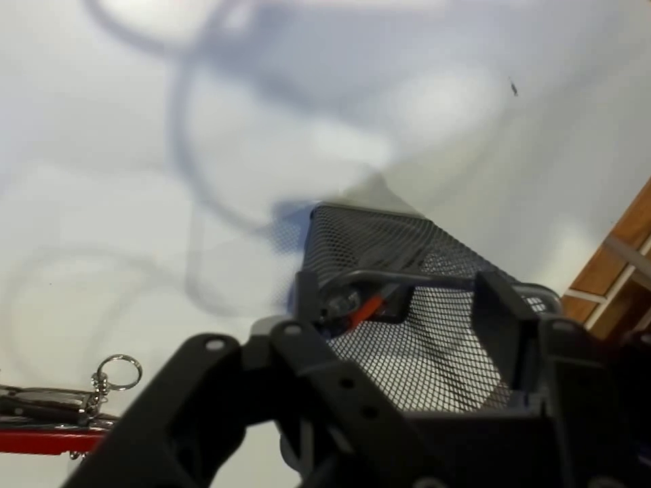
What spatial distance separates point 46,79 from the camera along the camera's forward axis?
0.228 metres

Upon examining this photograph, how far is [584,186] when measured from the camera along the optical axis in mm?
292

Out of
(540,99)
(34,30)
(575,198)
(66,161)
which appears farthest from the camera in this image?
(575,198)

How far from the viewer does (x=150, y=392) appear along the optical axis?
99mm

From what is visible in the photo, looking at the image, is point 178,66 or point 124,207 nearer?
point 178,66

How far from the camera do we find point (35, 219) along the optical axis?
0.833 ft

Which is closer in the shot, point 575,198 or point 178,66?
point 178,66

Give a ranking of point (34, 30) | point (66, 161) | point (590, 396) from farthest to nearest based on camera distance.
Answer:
1. point (66, 161)
2. point (34, 30)
3. point (590, 396)

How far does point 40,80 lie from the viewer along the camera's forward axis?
22.8cm

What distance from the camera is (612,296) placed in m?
1.237

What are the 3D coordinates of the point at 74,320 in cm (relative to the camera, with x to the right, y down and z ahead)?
(-14.5, 4.4, 28.2)

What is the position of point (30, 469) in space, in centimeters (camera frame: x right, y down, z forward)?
(-19.7, 15.0, 32.4)

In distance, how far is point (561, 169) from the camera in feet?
0.938

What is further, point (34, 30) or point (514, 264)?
point (514, 264)

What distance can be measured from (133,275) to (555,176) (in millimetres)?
245

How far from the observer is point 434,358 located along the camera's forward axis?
0.268 m

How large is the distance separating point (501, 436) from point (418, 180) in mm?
199

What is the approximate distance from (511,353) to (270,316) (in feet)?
0.584

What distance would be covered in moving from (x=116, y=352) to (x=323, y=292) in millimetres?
180

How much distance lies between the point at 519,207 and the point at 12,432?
1.065ft

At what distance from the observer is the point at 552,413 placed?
93mm

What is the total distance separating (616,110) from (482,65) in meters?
0.083

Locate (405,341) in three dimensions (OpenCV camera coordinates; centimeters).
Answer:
(4.6, 5.6, 28.7)
